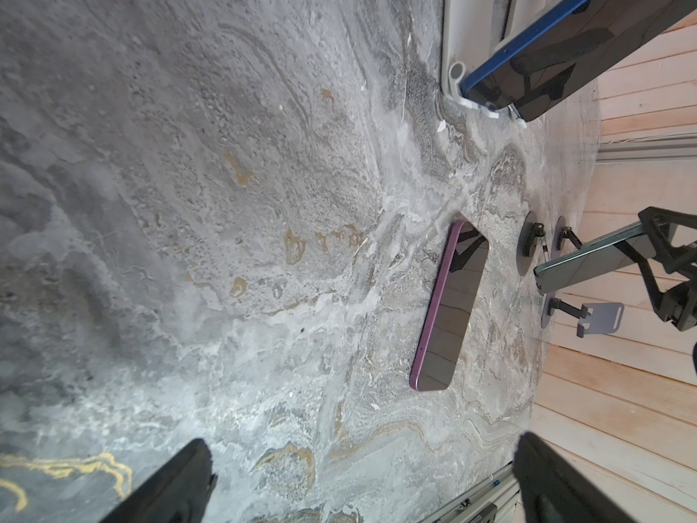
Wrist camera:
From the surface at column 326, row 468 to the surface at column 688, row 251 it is 15 inches.
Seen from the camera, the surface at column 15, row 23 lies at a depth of 4 inches.
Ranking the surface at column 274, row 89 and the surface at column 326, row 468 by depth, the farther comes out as the surface at column 326, row 468.
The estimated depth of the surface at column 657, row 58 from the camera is 20 inches.
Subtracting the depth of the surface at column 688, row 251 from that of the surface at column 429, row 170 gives -2 inches.
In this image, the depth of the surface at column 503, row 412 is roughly 19 inches.
